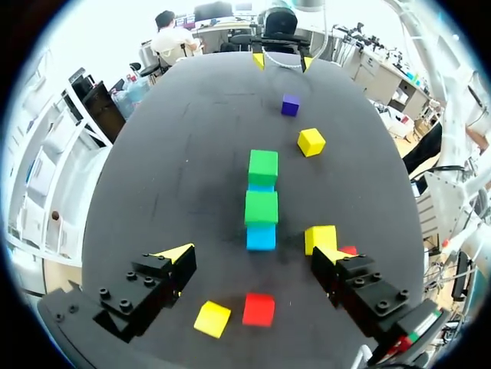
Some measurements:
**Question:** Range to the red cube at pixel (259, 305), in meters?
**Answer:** 0.134 meters

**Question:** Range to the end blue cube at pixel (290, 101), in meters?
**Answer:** 0.264 meters

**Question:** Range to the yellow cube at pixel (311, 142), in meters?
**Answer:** 0.222 meters

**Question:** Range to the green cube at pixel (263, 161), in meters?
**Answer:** 0.170 meters

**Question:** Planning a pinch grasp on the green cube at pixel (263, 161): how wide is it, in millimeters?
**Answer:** 30 millimeters

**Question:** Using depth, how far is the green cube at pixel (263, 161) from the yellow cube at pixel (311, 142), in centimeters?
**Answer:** 9.9 centimeters

